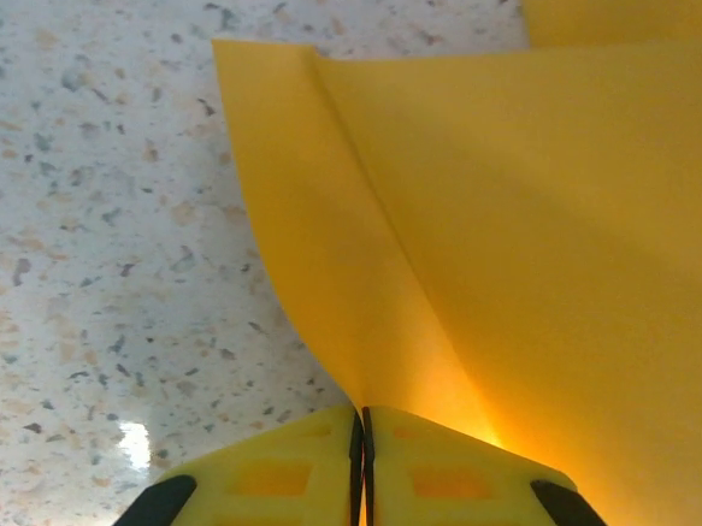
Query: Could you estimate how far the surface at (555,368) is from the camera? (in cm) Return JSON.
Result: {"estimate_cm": 10.0}
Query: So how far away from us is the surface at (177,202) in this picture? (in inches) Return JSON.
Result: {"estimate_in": 3.3}
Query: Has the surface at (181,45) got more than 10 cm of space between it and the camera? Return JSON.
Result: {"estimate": false}
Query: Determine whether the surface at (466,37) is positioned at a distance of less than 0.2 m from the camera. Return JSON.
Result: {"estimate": true}
